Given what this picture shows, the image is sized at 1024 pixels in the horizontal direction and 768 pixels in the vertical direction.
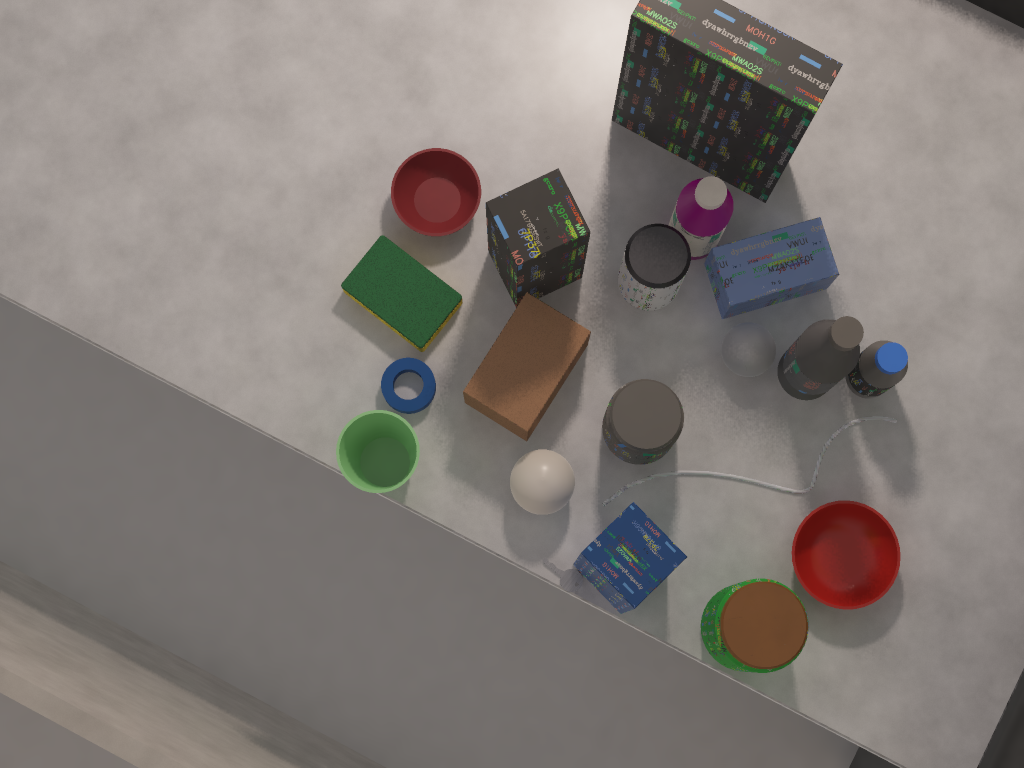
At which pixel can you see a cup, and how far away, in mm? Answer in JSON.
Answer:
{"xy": [377, 451], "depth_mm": 1817}

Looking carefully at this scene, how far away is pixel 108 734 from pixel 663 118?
81.1 centimetres

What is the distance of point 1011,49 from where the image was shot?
188.8 centimetres

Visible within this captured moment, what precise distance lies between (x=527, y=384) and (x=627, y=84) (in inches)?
12.45

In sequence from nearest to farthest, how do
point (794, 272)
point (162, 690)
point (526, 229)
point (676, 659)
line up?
point (526, 229) → point (794, 272) → point (162, 690) → point (676, 659)

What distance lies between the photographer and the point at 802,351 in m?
1.691

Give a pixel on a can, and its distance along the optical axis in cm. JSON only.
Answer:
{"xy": [653, 266], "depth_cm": 172.7}

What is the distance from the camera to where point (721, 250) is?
1780 mm

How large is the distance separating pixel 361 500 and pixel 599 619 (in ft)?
1.230

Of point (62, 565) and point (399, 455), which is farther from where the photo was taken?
point (62, 565)

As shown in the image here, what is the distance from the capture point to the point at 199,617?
2.443 metres

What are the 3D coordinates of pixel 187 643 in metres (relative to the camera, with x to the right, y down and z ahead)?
(-0.454, 0.363, 2.437)

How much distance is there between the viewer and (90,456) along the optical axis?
97.54 inches

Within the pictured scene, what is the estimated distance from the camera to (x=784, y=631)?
1.640 metres

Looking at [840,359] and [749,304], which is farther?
[749,304]

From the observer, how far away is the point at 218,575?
96.52 inches

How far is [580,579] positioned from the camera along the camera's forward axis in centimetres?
179.8

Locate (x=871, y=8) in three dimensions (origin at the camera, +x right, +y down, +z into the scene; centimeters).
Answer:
(39.1, -40.8, 189.5)

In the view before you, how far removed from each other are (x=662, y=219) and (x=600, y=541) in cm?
42.0
